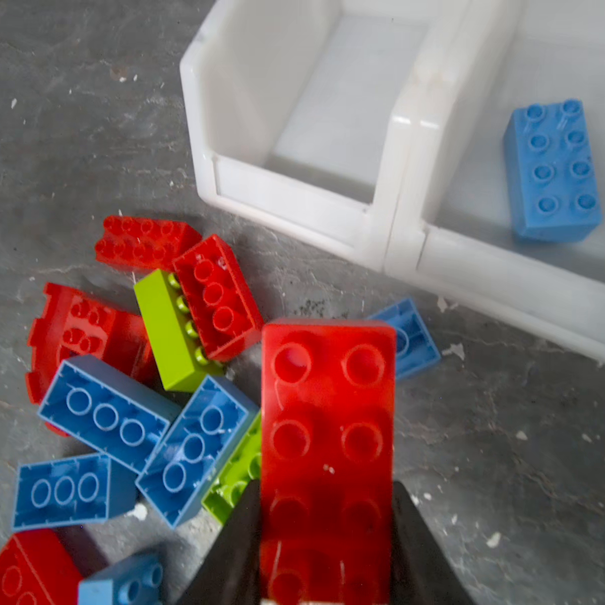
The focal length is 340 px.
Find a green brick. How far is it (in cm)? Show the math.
Position in the image: (179, 354)
Opposite edges: (141, 279), (198, 386)
Span in the image = √((198 − 141)² + (386 − 279)²) = 121 px
Real span ≈ 6.7 cm
Distance from the camera = focal length × real span ÷ span in the image = 340 × 6.7 ÷ 121 = 18.8 cm
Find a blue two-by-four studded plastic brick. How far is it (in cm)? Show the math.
Position in the image: (552, 185)
Opposite edges: (541, 105), (559, 242)
Span in the image = √((559 − 541)² + (242 − 105)²) = 138 px
Real span ≈ 6.4 cm
Distance from the camera = focal length × real span ÷ span in the image = 340 × 6.4 ÷ 138 = 15.8 cm
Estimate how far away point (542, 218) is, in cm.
15.7
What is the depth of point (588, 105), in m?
0.19
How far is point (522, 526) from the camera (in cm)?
15.1
